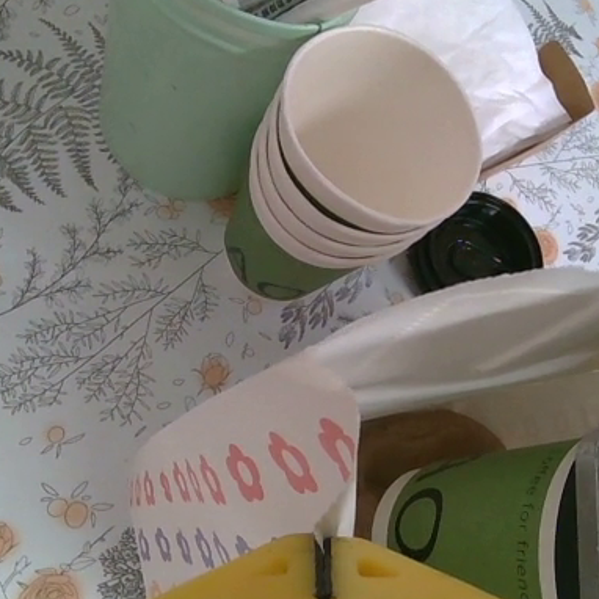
**If a grayscale depth render shows close things white and distant things black, which would be blacker, the loose black lid located at x=479, y=246 or the takeout coffee located at x=479, y=524?**
The loose black lid.

**If someone blew on the takeout coffee located at x=479, y=524 from the side facing the middle of the photo, which way would it drift in the image, left or right?**
Right.

**From the wrist camera's view, if the gripper slides right, is it moving toward or away from the loose black lid located at x=479, y=246?**
Toward.

**Taking image rows numbered from the top, is the row of the takeout coffee located at x=479, y=524 minus the row of the loose black lid located at x=479, y=246 positive or negative?**
Positive.

**In top-left-origin pixel coordinates, is the y of the loose black lid located at x=479, y=246 minus the y of the takeout coffee located at x=479, y=524 positive or negative?**
Negative.

